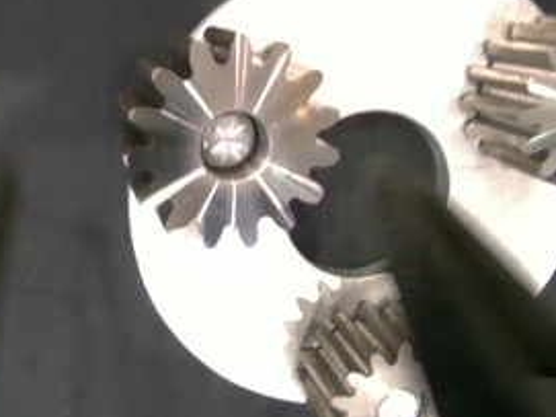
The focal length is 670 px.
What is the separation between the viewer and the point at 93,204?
18.9cm

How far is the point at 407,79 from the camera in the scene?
19.7 centimetres

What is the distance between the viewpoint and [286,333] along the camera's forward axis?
213mm

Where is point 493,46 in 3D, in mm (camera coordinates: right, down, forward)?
(57, -44, 196)

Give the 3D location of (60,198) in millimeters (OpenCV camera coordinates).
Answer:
(-63, -3, 186)

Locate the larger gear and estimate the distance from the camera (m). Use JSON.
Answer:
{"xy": [228, 138], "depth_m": 0.157}

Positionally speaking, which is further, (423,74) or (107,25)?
(423,74)

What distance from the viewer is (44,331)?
7.74 inches

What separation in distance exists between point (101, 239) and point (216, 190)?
0.178 ft

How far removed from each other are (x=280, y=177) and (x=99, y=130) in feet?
0.19

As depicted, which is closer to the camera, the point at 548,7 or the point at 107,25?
the point at 107,25

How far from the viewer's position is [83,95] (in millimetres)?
179

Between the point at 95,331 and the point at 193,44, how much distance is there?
0.10 meters

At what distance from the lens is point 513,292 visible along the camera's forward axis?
0.330 ft

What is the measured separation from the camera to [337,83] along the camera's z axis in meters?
0.19

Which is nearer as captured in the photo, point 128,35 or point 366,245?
point 128,35

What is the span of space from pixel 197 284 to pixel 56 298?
4.3cm

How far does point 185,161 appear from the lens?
15.3 cm
